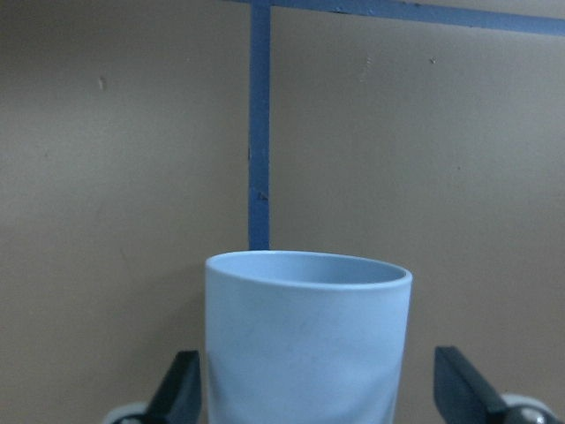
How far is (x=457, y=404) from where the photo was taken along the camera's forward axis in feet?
0.387

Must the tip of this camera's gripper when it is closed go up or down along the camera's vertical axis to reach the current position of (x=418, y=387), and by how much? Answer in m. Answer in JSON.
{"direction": "down", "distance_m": 0.032}

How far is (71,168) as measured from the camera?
18.8cm

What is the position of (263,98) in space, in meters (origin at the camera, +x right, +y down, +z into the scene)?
(-0.010, -0.057, 0.204)

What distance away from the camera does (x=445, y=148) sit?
0.219 m

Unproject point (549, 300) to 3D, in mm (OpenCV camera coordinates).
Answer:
(147, 48, 225)

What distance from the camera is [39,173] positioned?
18.6 cm

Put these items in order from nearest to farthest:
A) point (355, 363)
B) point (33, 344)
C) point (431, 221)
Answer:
point (355, 363) < point (33, 344) < point (431, 221)

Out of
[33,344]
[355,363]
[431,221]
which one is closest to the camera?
[355,363]

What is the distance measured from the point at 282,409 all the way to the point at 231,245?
3.33 inches

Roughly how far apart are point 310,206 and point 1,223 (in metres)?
0.142

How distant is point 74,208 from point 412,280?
16.9 cm

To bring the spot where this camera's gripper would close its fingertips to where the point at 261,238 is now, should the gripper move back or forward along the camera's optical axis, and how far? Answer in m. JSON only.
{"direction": "forward", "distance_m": 0.041}

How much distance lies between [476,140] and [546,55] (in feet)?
0.225

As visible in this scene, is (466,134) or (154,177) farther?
(466,134)

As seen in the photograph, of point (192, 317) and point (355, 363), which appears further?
point (192, 317)

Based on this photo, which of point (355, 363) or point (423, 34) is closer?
point (355, 363)

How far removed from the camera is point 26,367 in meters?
0.182

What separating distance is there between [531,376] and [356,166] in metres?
0.149

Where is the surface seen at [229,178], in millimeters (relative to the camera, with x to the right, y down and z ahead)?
(-27, -17, 200)

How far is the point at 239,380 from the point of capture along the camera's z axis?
0.459ft

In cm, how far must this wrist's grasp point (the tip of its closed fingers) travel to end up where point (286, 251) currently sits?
5.2

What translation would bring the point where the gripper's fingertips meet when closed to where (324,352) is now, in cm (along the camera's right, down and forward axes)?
(0.1, -1.2, -2.5)

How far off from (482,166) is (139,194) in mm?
179

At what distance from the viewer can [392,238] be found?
0.696ft

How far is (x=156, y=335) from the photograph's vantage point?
191mm

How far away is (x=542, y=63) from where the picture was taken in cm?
23.1
